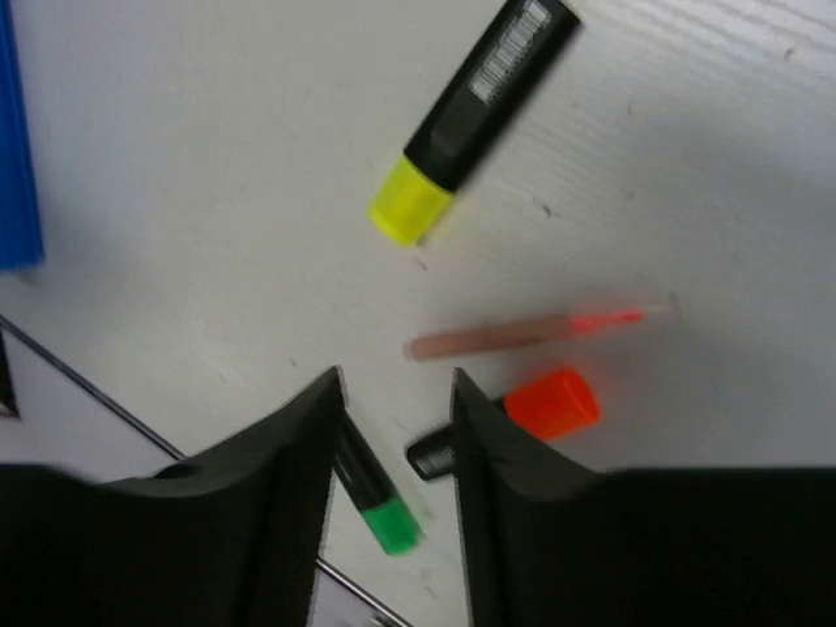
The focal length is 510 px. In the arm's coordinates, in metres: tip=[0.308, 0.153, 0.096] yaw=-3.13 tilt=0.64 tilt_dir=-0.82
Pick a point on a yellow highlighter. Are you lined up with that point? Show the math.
Yellow highlighter: at (529, 32)
Spot straight below the gripper: (494, 286)
Offset right in the image ≈ 0.010 m
Offset up in the image ≈ 0.095 m
Image right, in the arm's axes = (cos(yaw), sin(yaw)) = (cos(-3.13), sin(-3.13)) = (-1.000, -0.012)
Image up, in the arm's axes = (-sin(yaw), cos(yaw)) = (0.012, -1.000)
Move = offset right × image right + offset up × image up = 0.010 × (-1.000, -0.012) + 0.095 × (0.012, -1.000) = (-0.009, -0.095) m
New position = tip + move = (0.308, 0.153) + (-0.009, -0.095) = (0.299, 0.058) m
Length of the move = √((-0.009)² + (-0.095)²) = 0.095 m
Lined up (within 0.02 m)? 0.095 ≥ 0.02, so no
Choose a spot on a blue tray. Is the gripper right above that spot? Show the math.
Blue tray: at (21, 248)
Spot straight below the gripper: (494, 286)
Offset right in the image ≈ -0.344 m
Offset up in the image ≈ -0.027 m (as if seen from straight overhead; perspective puts the point's pixel above the landing spot)
Image right, in the arm's axes = (cos(yaw), sin(yaw)) = (cos(-3.13), sin(-3.13)) = (-1.000, -0.012)
Image up, in the arm's axes = (-sin(yaw), cos(yaw)) = (0.012, -1.000)
Move = offset right × image right + offset up × image up = -0.344 × (-1.000, -0.012) + (-0.027) × (0.012, -1.000) = (0.344, 0.031) m
New position = tip + move = (0.308, 0.153) + (0.344, 0.031) = (0.652, 0.184) m
Length of the move = √(0.344² + 0.031²) = 0.345 m
Lined up (within 0.02 m)? 0.345 ≥ 0.02, so no
